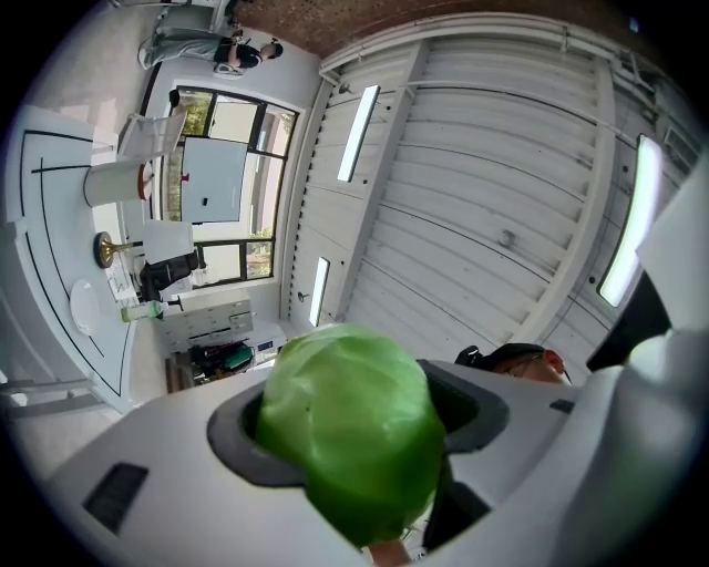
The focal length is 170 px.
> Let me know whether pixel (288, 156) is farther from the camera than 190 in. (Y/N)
N
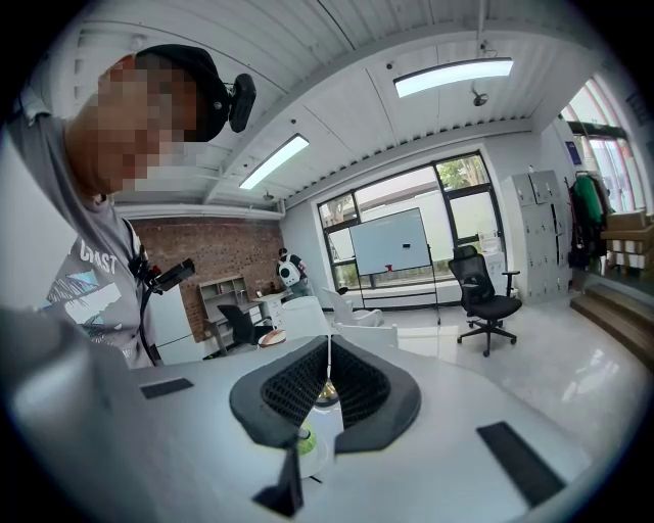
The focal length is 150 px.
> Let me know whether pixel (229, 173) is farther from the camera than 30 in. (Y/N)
Y
